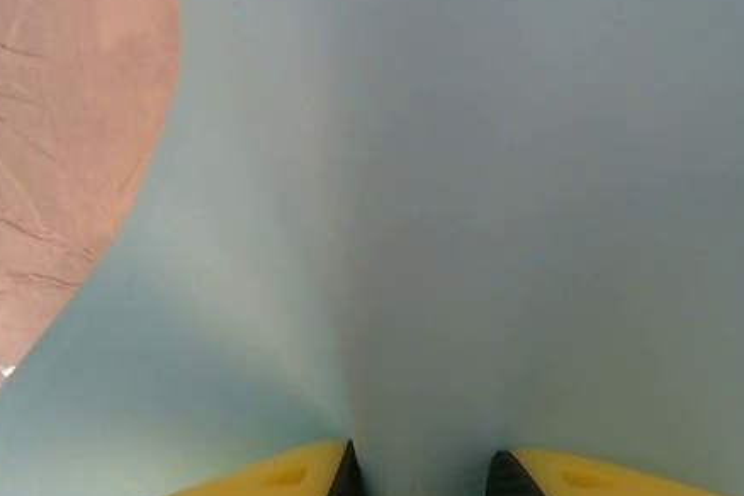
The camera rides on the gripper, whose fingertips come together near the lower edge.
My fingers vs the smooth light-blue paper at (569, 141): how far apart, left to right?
0.015 m to the right
